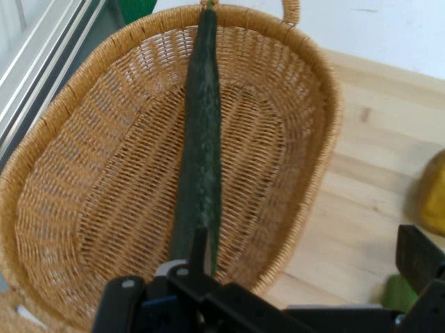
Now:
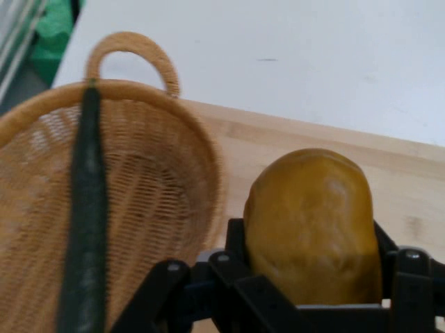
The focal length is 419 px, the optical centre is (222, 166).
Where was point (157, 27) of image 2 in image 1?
out of view
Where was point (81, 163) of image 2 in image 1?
[199, 76]
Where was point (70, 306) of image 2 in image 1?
[192, 196]
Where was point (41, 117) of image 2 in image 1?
[155, 36]
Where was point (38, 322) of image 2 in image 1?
[140, 222]
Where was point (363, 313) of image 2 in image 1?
on the gripper
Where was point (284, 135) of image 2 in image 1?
[385, 82]
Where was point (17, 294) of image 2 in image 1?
[121, 195]
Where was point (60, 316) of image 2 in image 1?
[181, 205]
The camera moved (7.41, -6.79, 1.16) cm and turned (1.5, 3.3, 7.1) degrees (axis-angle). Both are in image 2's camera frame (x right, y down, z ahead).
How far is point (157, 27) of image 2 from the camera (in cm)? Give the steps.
Match in image 1: out of view, so can't triangulate
Depth by eye ≈ 61.9 cm
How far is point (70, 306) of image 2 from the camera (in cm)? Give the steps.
Match in image 1: (192, 196)
Lens distortion: small
With the camera's turn undone = (192, 196) rotated by (-1.5, -3.3, -7.1) degrees = (172, 212)
Shift in x = 172 − 70 = 102 px
Pixels from centre = 172 − 222 = -50 px
Depth = (focal length × move right − pixels from centre × move ahead) ÷ shift = (419 × 7.41 − (-50) × 1.16) ÷ 102 = (3104.79 − (-58)) ÷ 102 = 3162.79 ÷ 102 = 31.0 cm
